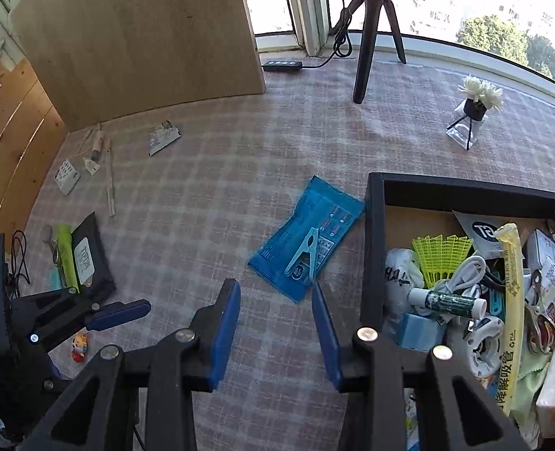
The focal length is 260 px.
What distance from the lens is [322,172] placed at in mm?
297

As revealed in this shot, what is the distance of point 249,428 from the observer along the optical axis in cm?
20.5

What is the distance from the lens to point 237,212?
30.0 centimetres

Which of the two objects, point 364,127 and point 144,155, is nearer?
point 364,127

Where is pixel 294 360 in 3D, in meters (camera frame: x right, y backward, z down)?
(0.017, -0.227, 0.130)

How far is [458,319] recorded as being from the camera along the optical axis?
162mm

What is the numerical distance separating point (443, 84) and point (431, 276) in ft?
1.091

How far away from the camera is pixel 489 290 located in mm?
174

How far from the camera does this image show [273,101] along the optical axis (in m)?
0.361

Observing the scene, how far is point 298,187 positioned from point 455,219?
0.613 ft

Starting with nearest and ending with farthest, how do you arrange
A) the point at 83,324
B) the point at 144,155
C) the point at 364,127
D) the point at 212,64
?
1. the point at 83,324
2. the point at 364,127
3. the point at 212,64
4. the point at 144,155

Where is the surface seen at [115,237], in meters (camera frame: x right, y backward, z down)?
(-0.237, -0.326, 0.019)

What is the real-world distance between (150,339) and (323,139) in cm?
32.7

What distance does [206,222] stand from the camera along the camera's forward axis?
0.303 metres

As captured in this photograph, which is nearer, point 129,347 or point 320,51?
point 129,347

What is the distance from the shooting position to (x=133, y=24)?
10.59 inches

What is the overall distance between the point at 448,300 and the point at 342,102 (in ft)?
0.959

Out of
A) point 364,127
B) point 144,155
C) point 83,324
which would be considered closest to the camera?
point 83,324

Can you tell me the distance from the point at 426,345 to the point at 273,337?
0.472 feet

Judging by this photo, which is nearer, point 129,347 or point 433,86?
point 129,347

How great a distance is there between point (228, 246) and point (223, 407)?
18.1 centimetres

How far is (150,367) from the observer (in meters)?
0.062

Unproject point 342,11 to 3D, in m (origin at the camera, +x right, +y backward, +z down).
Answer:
(0.094, -0.268, -0.305)
